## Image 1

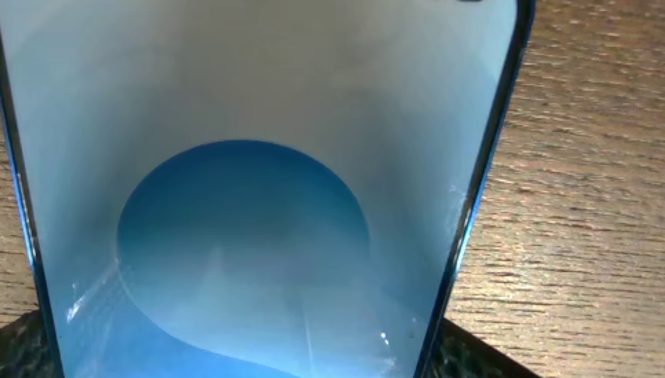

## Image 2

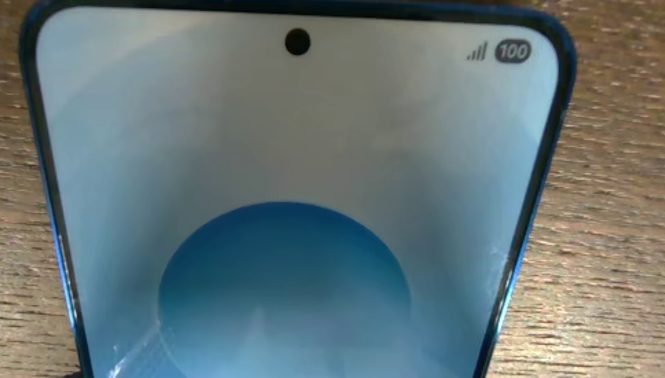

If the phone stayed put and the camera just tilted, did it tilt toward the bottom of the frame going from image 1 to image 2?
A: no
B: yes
A
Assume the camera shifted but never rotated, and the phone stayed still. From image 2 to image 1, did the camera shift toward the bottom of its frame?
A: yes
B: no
A
